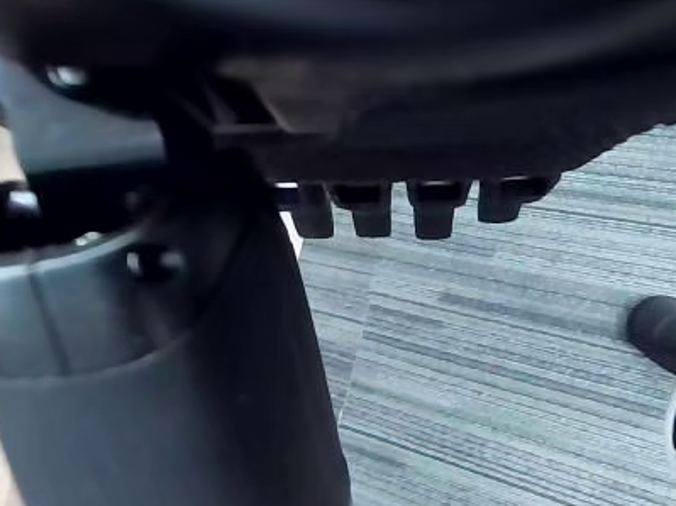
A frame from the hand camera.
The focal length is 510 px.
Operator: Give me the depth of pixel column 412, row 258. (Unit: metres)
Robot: I'd say 0.64 metres.
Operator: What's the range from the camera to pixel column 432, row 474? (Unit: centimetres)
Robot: Roughly 59 centimetres.
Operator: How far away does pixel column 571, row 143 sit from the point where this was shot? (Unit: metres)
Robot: Somewhere near 0.06 metres.
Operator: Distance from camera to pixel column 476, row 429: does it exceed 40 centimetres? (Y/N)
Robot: Y
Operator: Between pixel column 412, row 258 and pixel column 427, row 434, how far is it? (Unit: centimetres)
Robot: Just about 22 centimetres.
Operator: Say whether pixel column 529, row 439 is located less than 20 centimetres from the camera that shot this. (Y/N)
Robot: N
